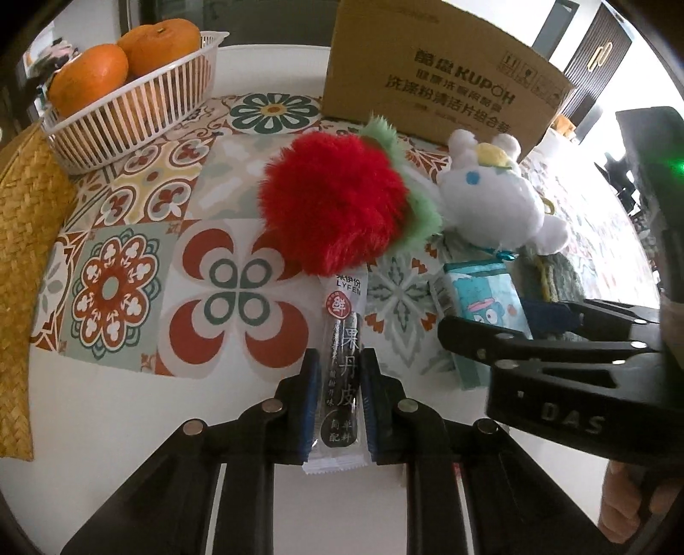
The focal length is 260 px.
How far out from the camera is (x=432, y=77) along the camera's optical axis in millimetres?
161

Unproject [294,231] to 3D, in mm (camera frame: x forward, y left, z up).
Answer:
(116, 20, 27)

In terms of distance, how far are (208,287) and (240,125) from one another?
0.167 meters

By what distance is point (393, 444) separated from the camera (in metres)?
0.063

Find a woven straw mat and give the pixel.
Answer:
[25, 239]

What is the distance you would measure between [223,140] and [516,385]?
0.255 m

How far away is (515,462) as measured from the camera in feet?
0.150

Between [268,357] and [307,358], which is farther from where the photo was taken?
[268,357]

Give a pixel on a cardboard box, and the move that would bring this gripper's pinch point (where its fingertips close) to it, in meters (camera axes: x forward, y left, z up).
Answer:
(440, 81), offset (0.032, -0.089, 0.218)

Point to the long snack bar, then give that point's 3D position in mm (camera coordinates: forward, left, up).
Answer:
[339,375], at (107, 0, -36)

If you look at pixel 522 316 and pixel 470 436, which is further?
pixel 522 316

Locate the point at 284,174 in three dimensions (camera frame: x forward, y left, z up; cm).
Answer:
(10.9, 2.5, 5.2)

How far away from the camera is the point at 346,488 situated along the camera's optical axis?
0.105 meters

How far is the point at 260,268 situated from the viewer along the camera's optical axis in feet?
0.477

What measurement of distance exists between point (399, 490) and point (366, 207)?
0.144 m

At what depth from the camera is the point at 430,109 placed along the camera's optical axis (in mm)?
194

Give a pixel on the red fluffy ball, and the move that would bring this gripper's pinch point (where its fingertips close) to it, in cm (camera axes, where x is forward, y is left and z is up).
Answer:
(338, 200), offset (-2.4, 0.0, 7.2)

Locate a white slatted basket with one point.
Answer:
[128, 124]

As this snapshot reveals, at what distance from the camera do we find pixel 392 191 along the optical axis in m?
0.116

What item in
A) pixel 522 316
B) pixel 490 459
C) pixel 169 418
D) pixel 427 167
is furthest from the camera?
pixel 427 167

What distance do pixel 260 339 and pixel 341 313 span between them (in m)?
0.045

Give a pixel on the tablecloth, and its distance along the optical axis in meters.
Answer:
(128, 239), 0.137 meters

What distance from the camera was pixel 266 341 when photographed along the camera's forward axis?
0.130 meters
